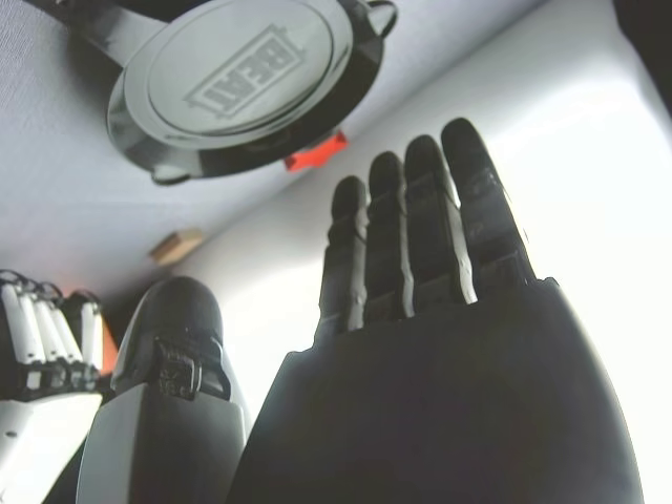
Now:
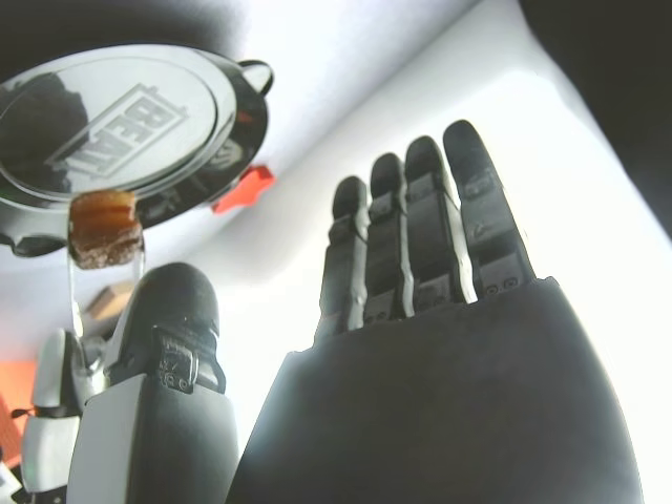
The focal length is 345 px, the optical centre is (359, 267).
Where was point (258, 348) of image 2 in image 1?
[303, 308]
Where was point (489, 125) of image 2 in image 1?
[563, 109]
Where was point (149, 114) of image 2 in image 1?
[274, 56]
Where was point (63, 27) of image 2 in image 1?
out of view
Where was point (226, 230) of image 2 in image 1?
[288, 190]
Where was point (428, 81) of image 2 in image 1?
[509, 60]
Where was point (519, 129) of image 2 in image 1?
[592, 116]
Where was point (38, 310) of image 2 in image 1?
[114, 245]
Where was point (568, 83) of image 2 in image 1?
[644, 76]
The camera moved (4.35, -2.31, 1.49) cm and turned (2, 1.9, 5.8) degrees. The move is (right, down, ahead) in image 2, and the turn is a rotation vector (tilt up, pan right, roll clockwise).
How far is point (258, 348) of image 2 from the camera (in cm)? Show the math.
Match in image 1: (303, 308)
Lens distortion: small
Corrected for the turn = (303, 308) rotated by (-2, -1.9, -5.8) degrees = (296, 327)
Parallax in x = 296 - 258 = 38 px
Pixels from centre = 296 - 359 = -63 px
Depth = (focal length * move right - pixels from centre * move ahead) / parallax = (345 * 4.35 - (-63) * 1.49) / 38 = (1500.75 - (-93.87)) / 38 = 1594.62 / 38 = 42.0 cm
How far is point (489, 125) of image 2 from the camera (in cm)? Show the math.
Match in image 1: (563, 109)
Lens distortion: small
Corrected for the turn = (563, 109) rotated by (-2, -1.9, -5.8) degrees = (529, 108)
Parallax in x = 529 - 489 = 40 px
Pixels from centre = 529 - 359 = 170 px
Depth = (focal length * move right - pixels from centre * move ahead) / parallax = (345 * 4.35 - 170 * 1.49) / 40 = (1500.75 - 253.3) / 40 = 1247.45 / 40 = 31.2 cm
